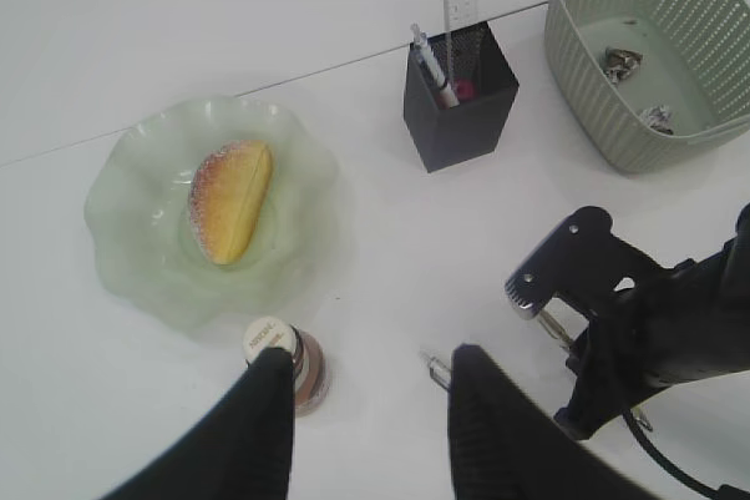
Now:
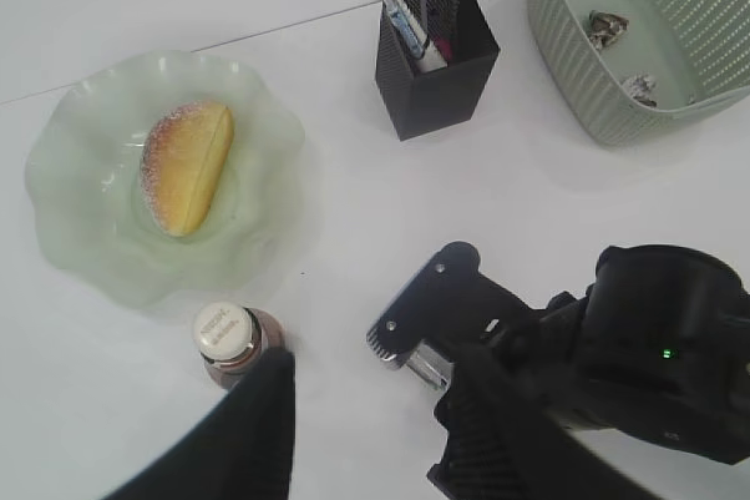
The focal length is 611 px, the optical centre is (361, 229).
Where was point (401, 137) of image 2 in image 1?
[429, 169]
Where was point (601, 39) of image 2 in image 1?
[616, 73]
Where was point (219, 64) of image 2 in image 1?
[260, 106]
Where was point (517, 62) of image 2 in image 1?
[536, 97]
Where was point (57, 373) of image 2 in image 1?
[112, 394]
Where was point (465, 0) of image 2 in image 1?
[486, 41]
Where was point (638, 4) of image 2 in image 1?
[651, 40]
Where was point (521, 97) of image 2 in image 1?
[542, 130]
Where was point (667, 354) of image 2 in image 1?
moved
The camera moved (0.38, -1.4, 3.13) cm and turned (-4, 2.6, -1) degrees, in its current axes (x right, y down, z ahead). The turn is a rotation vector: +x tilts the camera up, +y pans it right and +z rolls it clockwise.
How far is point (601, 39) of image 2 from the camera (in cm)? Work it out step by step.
Match in image 1: (616, 73)
Lens distortion: small
With the camera's turn undone = (616, 73) rotated by (4, -2.6, 1) degrees = (592, 34)
Shift in x = 592 - 601 = -9 px, too small to triangulate
Depth by eye ~ 58.4 cm
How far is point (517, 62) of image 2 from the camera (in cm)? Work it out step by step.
Match in image 1: (536, 97)
Lens distortion: small
With the camera's turn undone = (536, 97) rotated by (4, -2.6, 1) degrees = (512, 56)
Shift in y = 56 - 62 = -6 px, too small to triangulate
Depth by eye ~ 59.4 cm
